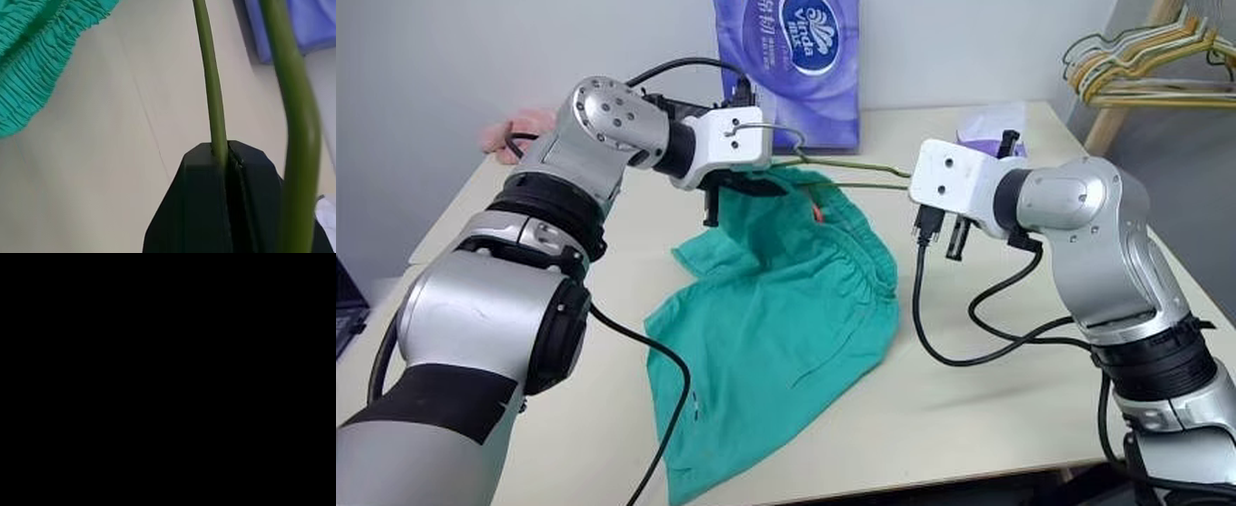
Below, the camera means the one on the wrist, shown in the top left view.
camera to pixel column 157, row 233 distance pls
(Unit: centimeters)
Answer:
about 6.5 centimeters
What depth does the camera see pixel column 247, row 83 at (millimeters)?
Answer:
about 460 millimeters
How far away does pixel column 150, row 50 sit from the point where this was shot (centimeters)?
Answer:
about 32.5 centimeters
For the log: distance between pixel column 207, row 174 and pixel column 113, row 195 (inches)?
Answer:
about 8.0 inches
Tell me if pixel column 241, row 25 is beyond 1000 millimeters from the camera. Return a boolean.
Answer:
false
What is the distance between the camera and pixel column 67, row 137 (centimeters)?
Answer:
about 24.5 centimeters
